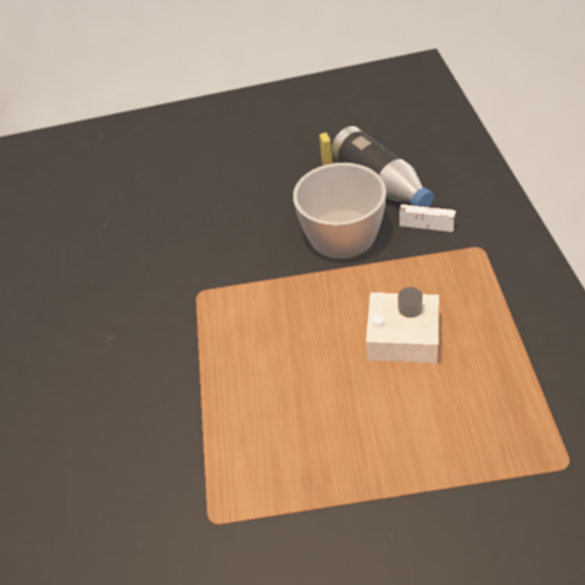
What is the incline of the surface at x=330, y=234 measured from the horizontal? 83 deg
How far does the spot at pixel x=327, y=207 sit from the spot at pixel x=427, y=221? 14 centimeters
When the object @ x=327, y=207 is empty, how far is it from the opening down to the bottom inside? 7 centimeters
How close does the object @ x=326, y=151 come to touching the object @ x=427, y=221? 15 centimeters
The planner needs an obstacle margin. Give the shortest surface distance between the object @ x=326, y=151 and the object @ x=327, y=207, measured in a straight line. 8 centimeters
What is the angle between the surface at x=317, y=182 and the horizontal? 83 deg
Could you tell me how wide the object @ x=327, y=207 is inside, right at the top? 11 centimeters
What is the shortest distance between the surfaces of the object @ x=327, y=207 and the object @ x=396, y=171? 3 centimeters
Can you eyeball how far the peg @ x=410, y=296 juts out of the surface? 2 centimeters
